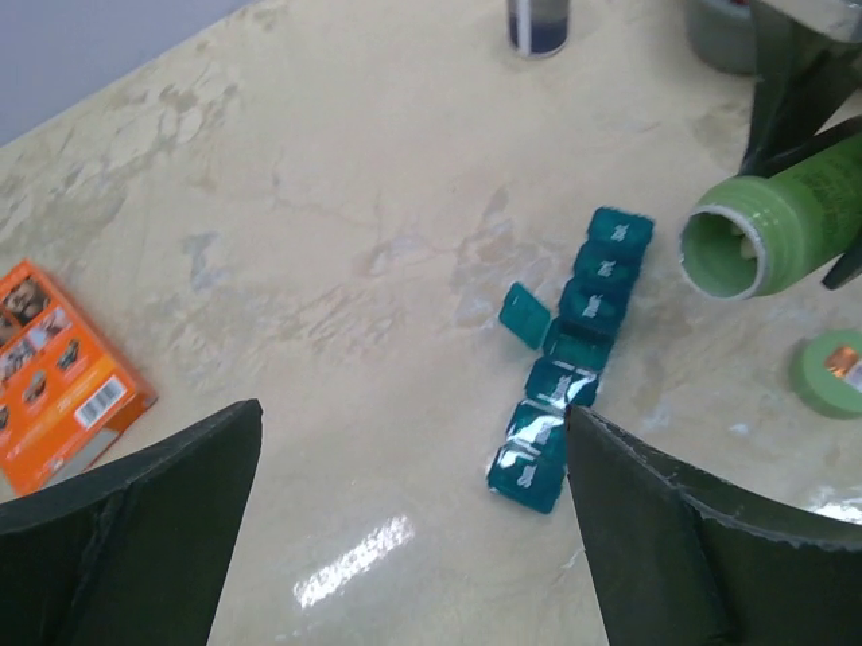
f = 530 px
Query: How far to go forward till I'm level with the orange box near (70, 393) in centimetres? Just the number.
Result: 12.8
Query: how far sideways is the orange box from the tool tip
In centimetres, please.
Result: 24.9 left
